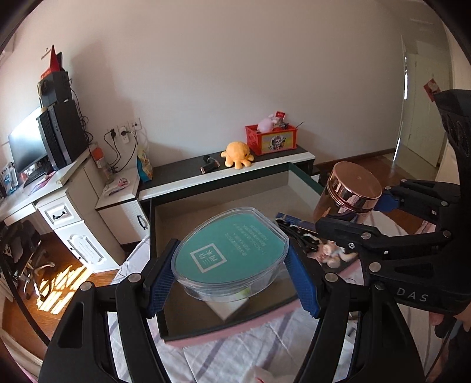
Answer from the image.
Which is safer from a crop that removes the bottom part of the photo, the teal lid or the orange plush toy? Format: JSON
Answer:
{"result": "the orange plush toy"}
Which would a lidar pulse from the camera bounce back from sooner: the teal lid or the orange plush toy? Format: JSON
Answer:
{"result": "the teal lid"}
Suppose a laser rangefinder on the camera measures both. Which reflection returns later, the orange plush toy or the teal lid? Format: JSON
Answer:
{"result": "the orange plush toy"}
